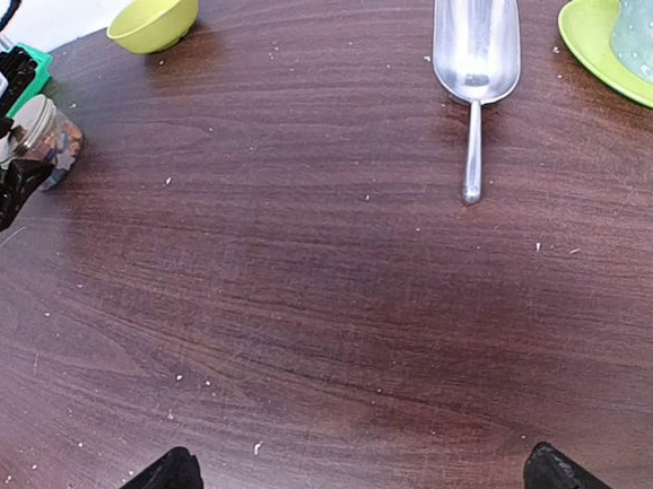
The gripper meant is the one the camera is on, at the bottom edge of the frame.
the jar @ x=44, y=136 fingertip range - 383 mm
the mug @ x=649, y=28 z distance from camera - 185 mm
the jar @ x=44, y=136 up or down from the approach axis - Up
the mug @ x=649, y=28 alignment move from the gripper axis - Right by 215 mm, up by 175 mm
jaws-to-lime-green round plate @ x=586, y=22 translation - Right by 204 mm, up by 189 mm, forward by 254 mm
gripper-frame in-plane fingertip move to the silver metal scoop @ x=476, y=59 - Right by 76 mm, up by 125 mm
